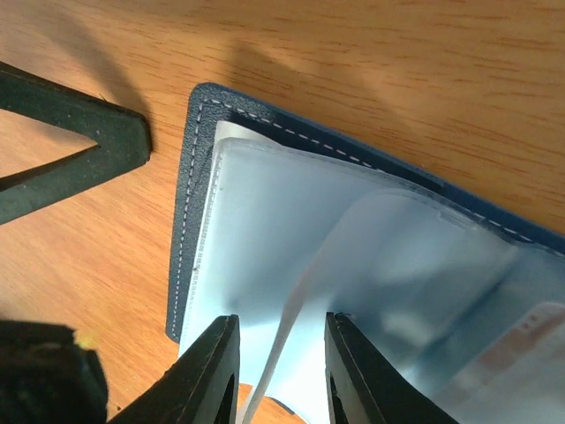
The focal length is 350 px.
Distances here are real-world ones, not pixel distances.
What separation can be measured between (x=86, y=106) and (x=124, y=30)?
0.024 m

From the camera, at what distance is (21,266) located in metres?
0.230

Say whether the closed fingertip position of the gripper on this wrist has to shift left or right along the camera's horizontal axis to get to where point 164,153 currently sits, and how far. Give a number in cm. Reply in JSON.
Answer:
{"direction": "left", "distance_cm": 3.7}

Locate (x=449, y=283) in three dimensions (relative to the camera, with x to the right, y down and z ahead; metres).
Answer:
(0.036, 0.015, 0.072)

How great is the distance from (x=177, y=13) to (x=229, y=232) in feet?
0.185

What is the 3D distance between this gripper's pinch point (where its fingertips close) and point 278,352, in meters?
0.012

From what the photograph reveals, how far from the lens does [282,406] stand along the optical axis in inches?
5.30

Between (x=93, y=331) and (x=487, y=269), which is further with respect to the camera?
(x=93, y=331)

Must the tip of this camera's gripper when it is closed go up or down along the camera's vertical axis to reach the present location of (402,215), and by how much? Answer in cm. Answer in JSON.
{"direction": "up", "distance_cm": 3.2}

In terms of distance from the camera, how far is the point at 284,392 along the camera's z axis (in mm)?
115

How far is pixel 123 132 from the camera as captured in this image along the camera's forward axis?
104 mm

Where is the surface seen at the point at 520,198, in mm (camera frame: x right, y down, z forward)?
(45, -2, 64)

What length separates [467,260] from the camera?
0.069 metres

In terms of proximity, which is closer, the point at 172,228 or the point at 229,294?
the point at 229,294

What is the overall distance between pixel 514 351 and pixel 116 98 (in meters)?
0.126

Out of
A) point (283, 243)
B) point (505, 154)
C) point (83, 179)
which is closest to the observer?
point (505, 154)

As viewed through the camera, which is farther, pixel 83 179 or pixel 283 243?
pixel 83 179

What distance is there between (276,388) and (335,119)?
0.089 metres

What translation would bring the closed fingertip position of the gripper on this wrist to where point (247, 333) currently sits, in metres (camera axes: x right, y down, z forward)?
(-0.010, 0.003, 0.008)

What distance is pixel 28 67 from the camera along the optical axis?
130mm

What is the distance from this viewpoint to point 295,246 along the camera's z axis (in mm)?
85

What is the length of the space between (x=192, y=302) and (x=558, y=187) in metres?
0.098

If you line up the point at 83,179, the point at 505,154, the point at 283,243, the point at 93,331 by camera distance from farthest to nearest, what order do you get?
the point at 93,331, the point at 83,179, the point at 283,243, the point at 505,154

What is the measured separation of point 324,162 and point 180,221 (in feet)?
0.199

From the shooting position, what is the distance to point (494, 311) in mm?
70

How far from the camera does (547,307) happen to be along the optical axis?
0.207 feet

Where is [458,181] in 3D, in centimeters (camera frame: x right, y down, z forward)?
(3.5, -0.6, 6.9)
